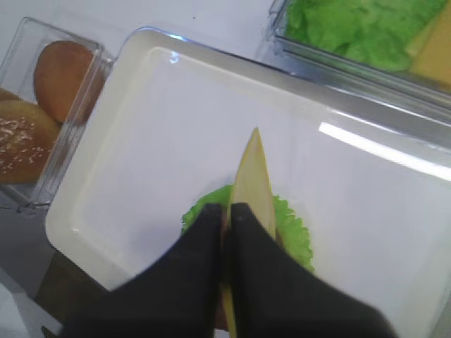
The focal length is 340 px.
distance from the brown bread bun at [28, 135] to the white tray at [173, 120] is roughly 15.6cm
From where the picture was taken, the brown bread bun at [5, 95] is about 39.0cm away.
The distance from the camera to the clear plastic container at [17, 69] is 45.0cm.
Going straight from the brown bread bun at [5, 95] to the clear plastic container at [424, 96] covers 41.5cm.
